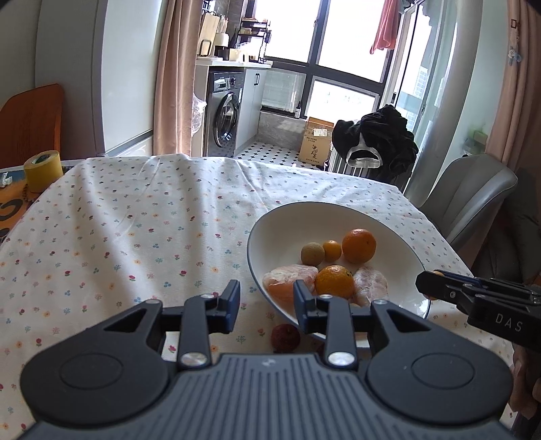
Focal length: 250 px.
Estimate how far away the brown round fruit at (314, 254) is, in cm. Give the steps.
Actual span ≈ 2.6 cm
Endpoints: (301, 252), (324, 256)
Span in the image = √((324 - 301)² + (256 - 252)²) = 23 px
Distance from the camera = focal length × actual span / span in the image = 250 × 2.6 / 23 = 28.3 cm
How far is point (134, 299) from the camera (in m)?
0.190
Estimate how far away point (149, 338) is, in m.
0.067
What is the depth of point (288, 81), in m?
2.447
